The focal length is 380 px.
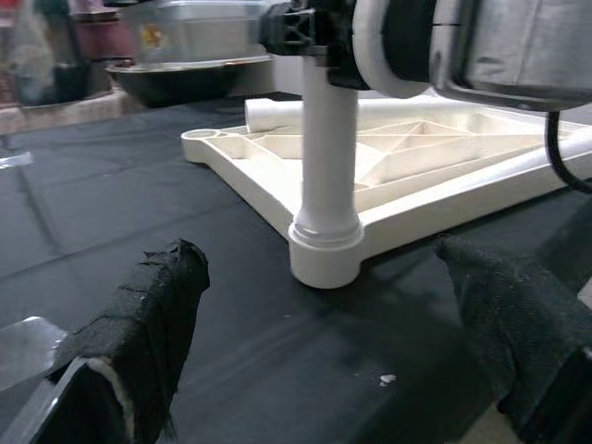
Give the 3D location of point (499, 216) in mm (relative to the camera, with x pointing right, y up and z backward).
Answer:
(176, 5, -318)

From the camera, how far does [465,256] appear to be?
92 millimetres

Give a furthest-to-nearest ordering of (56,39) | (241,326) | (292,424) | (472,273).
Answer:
(56,39)
(241,326)
(292,424)
(472,273)

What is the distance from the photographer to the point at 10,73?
0.917m

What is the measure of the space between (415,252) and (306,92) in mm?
156

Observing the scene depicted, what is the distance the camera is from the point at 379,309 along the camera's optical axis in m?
0.239

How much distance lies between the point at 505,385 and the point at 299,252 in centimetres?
18.1

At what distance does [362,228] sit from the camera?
9.79 inches

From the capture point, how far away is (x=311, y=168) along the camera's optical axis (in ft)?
0.738

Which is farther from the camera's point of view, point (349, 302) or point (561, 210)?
point (561, 210)

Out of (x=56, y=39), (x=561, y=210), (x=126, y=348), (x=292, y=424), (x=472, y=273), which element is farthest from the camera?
(x=56, y=39)

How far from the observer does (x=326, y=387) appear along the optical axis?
0.190 metres

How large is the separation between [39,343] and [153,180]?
27.1 cm

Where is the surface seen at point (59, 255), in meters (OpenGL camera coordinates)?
(-0.209, -0.030, -0.327)

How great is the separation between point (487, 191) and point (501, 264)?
10.22 inches

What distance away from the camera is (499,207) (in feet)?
1.063

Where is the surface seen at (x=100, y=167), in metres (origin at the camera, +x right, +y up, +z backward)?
(-0.277, 0.077, -0.524)

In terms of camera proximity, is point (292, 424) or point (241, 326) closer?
point (292, 424)

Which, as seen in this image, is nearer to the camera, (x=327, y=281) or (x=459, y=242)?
(x=459, y=242)

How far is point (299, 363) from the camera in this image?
0.205 meters

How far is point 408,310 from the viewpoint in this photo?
0.776 feet

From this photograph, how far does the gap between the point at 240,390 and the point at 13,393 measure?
0.121 metres
